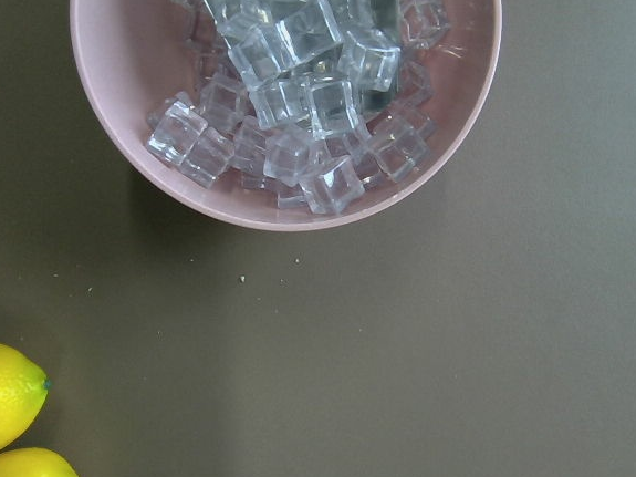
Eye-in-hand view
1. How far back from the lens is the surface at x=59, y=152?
About 32.9 centimetres from the camera.
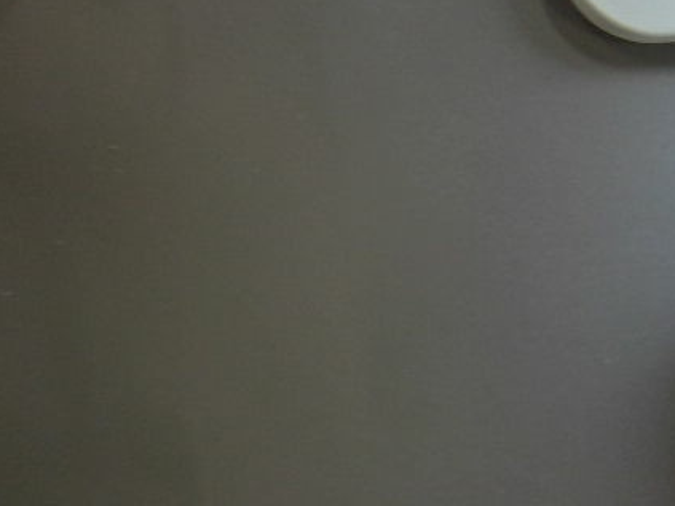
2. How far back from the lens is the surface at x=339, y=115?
About 30.0 centimetres from the camera.
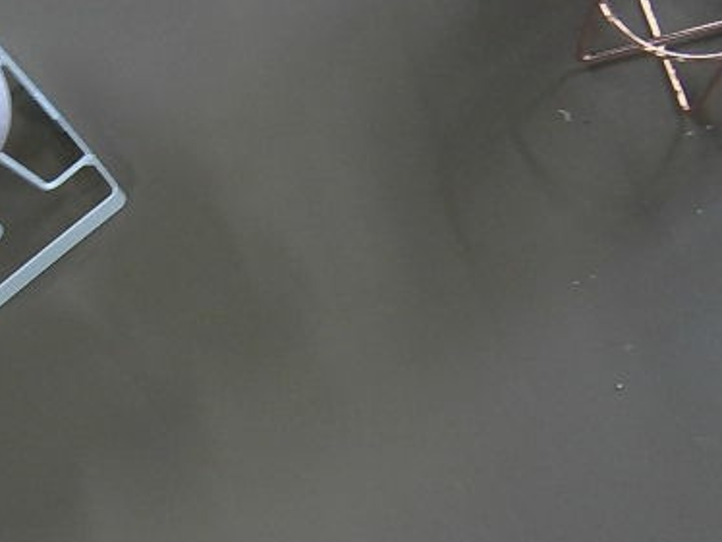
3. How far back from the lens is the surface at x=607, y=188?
About 44.0 centimetres from the camera.
